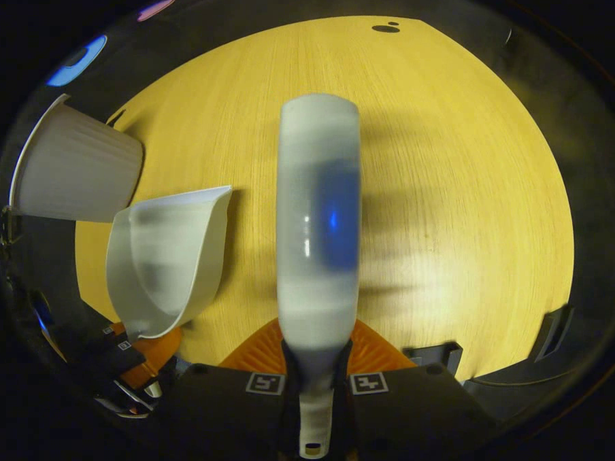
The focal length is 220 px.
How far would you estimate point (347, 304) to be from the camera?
0.098 meters

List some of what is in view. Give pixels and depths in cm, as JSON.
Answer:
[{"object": "broom", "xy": [317, 221], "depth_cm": 9.3}]

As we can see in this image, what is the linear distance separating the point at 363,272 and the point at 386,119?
0.166 meters

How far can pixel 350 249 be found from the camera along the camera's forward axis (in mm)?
97

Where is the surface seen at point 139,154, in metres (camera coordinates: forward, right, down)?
(0.264, -0.285, -0.147)

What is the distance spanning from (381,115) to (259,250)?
192 mm

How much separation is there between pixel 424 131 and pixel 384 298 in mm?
177

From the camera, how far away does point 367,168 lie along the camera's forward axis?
0.583 feet

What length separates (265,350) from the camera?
95 millimetres

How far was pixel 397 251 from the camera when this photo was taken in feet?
0.537

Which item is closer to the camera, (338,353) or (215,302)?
(338,353)

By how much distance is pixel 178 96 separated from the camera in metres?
0.270

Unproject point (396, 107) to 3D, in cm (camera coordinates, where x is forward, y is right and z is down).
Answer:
(17.5, 9.0, -14.2)

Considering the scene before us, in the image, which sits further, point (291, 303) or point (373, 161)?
point (373, 161)

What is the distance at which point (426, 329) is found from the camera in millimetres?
148

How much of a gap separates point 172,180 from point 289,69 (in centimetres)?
23.0

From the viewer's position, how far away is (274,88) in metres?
0.216

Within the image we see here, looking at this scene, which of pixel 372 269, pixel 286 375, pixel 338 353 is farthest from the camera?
pixel 372 269
